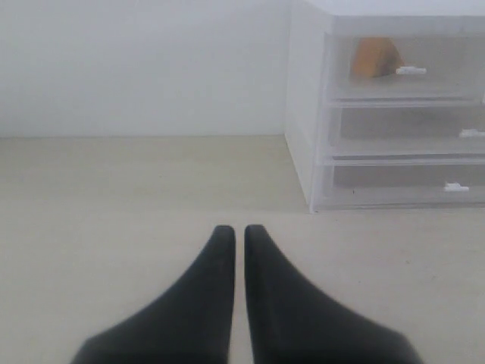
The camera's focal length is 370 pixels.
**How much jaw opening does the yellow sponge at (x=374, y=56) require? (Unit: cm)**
~5.1 centimetres

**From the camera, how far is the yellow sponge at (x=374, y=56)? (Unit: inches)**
~16.0 inches

